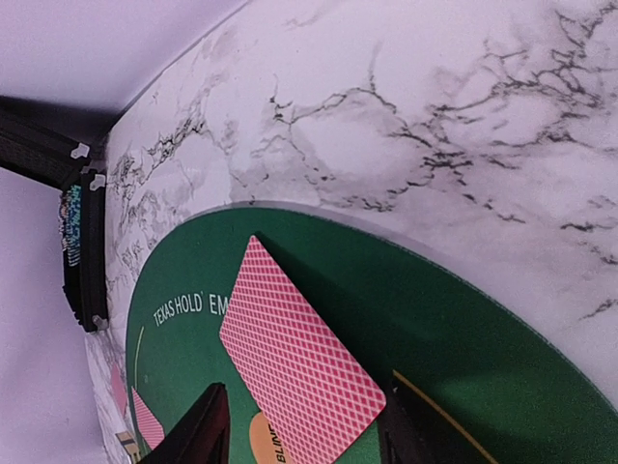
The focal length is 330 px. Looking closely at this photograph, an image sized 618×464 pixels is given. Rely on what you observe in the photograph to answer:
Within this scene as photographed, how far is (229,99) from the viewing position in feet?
0.550

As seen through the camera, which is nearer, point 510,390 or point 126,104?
point 510,390

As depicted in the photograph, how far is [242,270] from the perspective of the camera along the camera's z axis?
14.7 cm

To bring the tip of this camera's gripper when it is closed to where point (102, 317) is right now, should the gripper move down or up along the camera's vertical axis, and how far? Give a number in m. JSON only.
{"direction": "down", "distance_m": 0.063}

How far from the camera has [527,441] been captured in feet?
0.208

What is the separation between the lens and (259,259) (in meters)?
0.138

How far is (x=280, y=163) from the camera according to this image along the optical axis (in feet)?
0.449

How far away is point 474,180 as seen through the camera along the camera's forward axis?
0.082 m

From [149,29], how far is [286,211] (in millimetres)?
204

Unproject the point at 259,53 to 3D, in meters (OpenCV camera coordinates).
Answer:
(-0.021, -0.088, 0.150)

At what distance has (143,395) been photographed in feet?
0.913

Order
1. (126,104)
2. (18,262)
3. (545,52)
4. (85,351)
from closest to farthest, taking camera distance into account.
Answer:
(545,52), (126,104), (18,262), (85,351)

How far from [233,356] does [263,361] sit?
2.6 centimetres

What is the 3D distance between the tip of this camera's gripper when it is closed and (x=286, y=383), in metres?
0.030

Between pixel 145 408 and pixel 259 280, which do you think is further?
pixel 145 408

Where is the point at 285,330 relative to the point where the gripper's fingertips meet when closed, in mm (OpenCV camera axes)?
(-7, -13, 30)

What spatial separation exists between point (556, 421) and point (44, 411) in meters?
0.899

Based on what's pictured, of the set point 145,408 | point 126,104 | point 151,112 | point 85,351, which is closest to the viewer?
point 151,112

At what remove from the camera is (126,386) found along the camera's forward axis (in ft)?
1.100

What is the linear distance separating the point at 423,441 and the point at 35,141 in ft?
1.477

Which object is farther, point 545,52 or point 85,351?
point 85,351

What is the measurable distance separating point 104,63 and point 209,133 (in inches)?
7.34

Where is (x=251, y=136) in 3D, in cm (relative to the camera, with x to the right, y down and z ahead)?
(-2.3, -4.4, 15.2)

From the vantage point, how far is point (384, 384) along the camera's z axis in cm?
9.7

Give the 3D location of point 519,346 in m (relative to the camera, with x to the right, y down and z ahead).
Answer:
(0.056, 0.030, 0.069)

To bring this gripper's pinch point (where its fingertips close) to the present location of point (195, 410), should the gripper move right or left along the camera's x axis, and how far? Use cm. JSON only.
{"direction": "left", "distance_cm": 2.8}

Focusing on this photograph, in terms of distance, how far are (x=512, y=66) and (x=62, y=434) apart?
970mm
